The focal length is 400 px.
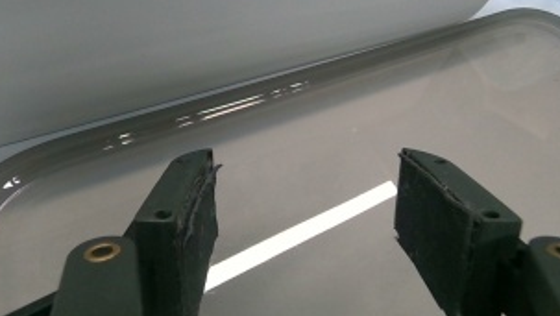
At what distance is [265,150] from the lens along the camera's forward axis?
0.150 m

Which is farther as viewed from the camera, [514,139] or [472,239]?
[514,139]

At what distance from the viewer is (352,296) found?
126mm

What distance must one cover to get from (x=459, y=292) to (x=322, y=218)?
0.077m

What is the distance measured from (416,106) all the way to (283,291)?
0.105 meters

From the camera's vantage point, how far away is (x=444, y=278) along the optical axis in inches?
2.66

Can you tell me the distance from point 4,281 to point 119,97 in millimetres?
65

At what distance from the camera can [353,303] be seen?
0.409 ft

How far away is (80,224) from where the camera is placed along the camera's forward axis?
12.0 centimetres

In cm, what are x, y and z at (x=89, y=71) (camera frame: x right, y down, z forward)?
(-5.7, -2.6, 11.8)

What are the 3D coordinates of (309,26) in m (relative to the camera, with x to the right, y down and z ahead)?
(0.011, -0.050, 0.154)

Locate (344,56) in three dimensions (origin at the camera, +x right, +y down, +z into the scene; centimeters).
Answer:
(2.9, -4.7, 18.5)

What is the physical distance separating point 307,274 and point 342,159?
0.048m

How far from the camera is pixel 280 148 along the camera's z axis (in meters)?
0.152

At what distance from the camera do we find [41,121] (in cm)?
12.5

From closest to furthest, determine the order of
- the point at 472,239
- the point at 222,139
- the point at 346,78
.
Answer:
1. the point at 472,239
2. the point at 222,139
3. the point at 346,78

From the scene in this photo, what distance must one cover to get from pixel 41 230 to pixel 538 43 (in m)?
0.258

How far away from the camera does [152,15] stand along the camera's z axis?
0.371 ft

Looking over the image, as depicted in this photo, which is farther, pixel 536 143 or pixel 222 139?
pixel 536 143

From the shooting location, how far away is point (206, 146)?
0.145m

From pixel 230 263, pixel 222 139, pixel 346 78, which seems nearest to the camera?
pixel 230 263

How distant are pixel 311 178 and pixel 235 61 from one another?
5.1 centimetres

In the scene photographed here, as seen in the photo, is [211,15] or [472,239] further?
[211,15]
